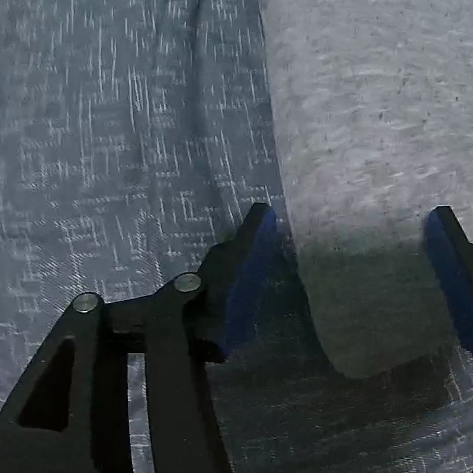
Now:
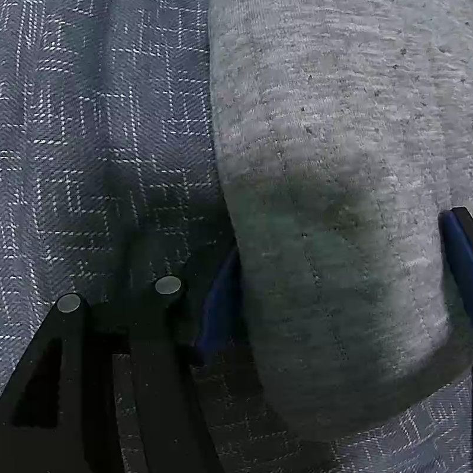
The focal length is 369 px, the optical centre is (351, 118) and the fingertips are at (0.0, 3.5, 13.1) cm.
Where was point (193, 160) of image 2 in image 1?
[272, 179]
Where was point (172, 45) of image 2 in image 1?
[248, 98]
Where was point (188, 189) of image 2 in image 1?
[270, 200]
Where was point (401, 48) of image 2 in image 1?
[402, 80]
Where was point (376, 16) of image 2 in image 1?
[381, 61]
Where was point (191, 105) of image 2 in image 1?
[267, 141]
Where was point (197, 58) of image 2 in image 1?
[268, 106]
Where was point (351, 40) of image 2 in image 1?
[360, 82]
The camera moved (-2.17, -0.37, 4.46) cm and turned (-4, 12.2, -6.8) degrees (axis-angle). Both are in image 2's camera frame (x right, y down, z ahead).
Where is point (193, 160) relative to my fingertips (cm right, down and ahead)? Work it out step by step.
Same point in image 1: (272, 179)
Lens distortion: too large to triangulate
Estimated depth: about 11.7 cm
Right of the camera: about -5.4 cm
Down from the camera: about 1.4 cm
From the fingertips = (right, down, depth) - fingertips = (-5.4, 1.4, 11.7) - (0.0, 3.5, 13.1) = (-5.4, -2.1, -1.4) cm
Is that point where the fingertips would close? no
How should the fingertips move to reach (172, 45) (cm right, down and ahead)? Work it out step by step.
Same point in image 1: (248, 98)
Lens distortion: too large to triangulate
Estimated depth: about 12.4 cm
Right of the camera: about -6.7 cm
Down from the camera: about -2.7 cm
From the fingertips = (right, down, depth) - fingertips = (-6.7, -2.7, 12.4) - (0.0, 3.5, 13.1) = (-6.7, -6.2, -0.7) cm
Is that point where the fingertips would close? no
